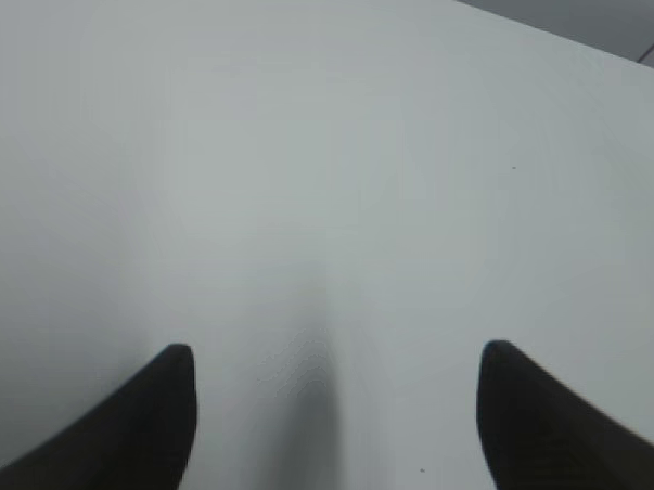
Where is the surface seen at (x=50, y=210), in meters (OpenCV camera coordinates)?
(-0.095, -0.012, 0.185)

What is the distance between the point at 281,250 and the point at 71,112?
0.10m

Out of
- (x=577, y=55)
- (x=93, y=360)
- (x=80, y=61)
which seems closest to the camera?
(x=93, y=360)

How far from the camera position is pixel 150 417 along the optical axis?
0.09 metres

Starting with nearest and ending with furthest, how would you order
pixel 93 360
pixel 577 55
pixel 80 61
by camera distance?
pixel 93 360
pixel 80 61
pixel 577 55

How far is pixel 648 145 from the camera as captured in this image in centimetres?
36.5

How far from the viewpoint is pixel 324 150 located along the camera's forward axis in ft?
0.82

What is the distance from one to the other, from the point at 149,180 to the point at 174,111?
40 mm

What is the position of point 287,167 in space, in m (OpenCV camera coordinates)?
(-0.017, -0.034, 0.235)

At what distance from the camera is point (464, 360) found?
0.708 ft

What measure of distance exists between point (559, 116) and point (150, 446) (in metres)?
0.33

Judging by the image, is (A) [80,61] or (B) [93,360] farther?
(A) [80,61]

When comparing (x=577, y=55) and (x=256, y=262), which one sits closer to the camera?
(x=256, y=262)

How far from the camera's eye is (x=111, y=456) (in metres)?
0.08

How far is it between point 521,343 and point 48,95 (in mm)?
218

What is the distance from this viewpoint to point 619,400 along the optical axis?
23.4 centimetres

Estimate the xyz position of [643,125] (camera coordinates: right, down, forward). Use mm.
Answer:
(224, -85, 378)

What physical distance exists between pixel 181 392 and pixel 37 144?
0.441 ft

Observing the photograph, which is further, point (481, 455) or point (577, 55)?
point (577, 55)

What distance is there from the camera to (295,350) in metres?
0.19

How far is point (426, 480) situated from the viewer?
185 mm

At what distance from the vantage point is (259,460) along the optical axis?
0.555ft

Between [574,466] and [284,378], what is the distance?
117mm
